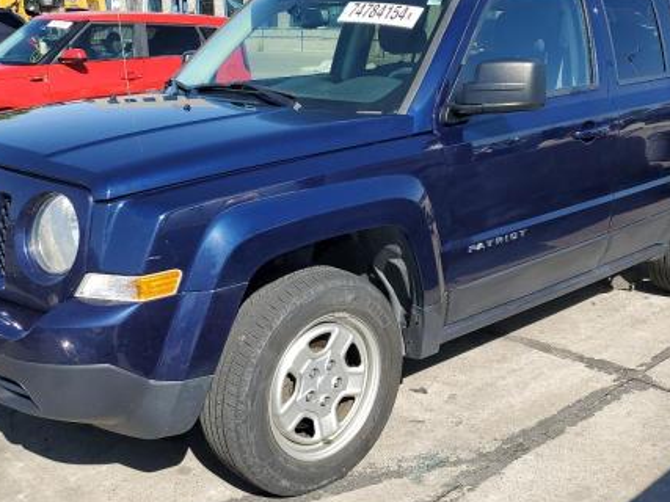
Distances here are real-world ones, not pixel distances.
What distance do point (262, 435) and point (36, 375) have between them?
31.4 inches

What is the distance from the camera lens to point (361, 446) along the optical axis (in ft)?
11.1

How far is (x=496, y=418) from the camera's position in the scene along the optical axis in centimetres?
388

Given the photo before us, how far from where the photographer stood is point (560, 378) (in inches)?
169

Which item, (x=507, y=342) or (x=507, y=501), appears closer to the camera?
(x=507, y=501)

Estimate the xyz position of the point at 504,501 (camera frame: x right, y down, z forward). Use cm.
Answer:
(64, 95, 323)

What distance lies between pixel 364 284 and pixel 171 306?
82 cm

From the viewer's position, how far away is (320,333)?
316 cm

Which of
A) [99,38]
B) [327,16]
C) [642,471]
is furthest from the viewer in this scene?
[99,38]

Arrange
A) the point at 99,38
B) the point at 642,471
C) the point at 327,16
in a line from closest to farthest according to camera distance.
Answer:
the point at 642,471 < the point at 327,16 < the point at 99,38

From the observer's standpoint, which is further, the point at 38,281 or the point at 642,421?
the point at 642,421

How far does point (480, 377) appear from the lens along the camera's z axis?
4293mm

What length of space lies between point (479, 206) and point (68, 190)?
5.63ft

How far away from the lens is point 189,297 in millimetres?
2711

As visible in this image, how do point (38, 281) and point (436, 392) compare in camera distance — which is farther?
point (436, 392)

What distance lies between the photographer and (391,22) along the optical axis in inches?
146

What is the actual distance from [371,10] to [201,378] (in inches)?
75.5

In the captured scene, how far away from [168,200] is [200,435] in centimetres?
142

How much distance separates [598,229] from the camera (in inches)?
172

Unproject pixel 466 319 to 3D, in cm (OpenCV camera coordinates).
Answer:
(59, 30, 379)

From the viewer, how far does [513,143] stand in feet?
12.2

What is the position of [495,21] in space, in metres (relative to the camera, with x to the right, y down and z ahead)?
(0.71, -1.02, 3.76)

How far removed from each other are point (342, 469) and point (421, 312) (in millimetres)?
699
